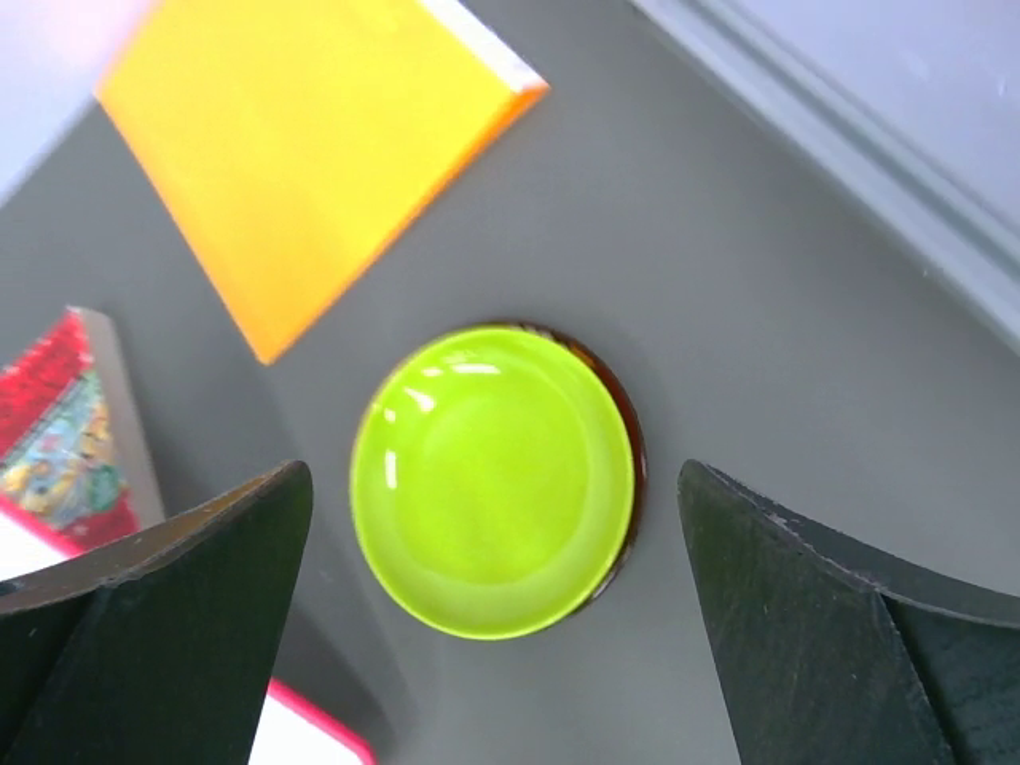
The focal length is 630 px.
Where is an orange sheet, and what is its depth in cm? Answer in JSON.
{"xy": [295, 128], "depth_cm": 42.6}
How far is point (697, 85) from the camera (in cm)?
33.5
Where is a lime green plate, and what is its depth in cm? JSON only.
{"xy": [494, 466], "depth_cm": 32.3}
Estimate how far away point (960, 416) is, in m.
0.267
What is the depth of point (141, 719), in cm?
7.9
